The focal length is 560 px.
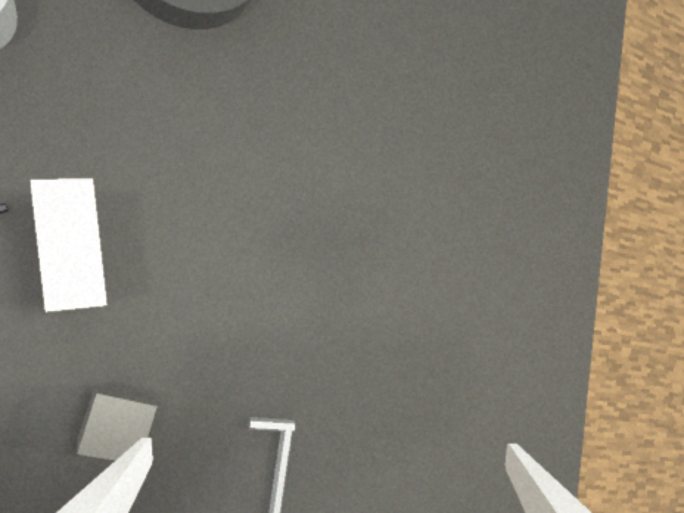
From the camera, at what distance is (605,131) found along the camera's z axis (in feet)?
1.764

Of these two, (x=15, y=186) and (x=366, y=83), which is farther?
(x=366, y=83)

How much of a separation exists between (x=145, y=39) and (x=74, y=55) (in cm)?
4.5

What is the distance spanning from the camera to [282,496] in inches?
14.76

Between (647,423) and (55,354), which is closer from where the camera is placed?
(55,354)

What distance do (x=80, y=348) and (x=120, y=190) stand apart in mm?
100

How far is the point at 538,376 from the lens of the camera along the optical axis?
19.16 inches

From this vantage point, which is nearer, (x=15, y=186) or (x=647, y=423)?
(x=15, y=186)

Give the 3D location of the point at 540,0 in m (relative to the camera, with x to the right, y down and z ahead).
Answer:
(0.173, -0.222, 0.512)

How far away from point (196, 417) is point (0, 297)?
0.138 m

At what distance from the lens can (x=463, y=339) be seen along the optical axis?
455mm

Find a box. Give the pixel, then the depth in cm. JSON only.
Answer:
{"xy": [68, 243], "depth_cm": 25.9}

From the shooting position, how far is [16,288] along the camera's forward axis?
32.1 centimetres

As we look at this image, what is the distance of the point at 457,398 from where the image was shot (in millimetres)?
449

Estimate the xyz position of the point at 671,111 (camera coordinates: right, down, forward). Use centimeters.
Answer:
(106.5, -46.5, 188.7)

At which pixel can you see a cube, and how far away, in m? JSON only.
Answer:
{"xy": [114, 422], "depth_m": 0.307}

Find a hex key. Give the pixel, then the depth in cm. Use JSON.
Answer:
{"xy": [280, 468], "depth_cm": 37.4}

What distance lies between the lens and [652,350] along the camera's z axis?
1.790 m

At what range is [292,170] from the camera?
40.1cm

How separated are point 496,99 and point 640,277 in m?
1.541
